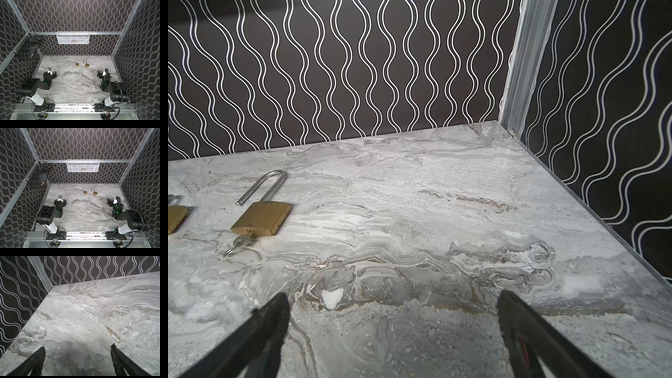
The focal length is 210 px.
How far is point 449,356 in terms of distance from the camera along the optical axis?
0.556 feet

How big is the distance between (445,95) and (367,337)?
421mm

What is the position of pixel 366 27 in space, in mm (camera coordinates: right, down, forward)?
(-96, -271, 361)

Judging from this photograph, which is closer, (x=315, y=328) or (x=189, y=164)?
(x=315, y=328)

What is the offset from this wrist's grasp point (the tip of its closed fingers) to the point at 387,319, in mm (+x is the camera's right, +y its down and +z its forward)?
(-16, 59, 91)

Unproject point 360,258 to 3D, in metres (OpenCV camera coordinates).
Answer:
(-0.068, 0.071, 0.229)

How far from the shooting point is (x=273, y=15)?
32.5 cm

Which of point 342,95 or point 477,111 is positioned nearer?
point 342,95

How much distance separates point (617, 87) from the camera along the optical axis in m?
0.288

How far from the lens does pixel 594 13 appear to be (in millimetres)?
307

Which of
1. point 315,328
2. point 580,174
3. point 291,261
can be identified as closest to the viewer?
point 315,328

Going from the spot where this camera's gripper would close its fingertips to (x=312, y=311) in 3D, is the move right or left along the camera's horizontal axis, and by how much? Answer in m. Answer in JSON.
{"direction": "left", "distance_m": 0.087}

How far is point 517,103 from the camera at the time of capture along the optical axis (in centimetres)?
46.5

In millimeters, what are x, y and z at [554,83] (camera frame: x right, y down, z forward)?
(226, -172, 391)

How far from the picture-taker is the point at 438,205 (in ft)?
0.942

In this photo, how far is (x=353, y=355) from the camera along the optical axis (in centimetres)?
16.7

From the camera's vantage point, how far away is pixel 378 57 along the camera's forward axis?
390 millimetres

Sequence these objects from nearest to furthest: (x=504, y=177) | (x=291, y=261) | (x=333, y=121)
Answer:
1. (x=291, y=261)
2. (x=504, y=177)
3. (x=333, y=121)

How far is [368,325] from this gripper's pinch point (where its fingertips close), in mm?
112

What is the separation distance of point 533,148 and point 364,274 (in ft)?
1.356

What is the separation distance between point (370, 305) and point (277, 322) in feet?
0.409

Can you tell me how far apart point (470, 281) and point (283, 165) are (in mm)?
357

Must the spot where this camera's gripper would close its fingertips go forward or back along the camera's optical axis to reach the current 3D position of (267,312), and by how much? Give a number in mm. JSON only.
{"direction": "back", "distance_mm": 20}

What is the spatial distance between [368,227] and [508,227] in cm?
16.5

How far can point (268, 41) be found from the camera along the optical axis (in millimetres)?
343

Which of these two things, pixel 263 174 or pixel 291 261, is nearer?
pixel 291 261

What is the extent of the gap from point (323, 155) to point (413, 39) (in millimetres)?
263
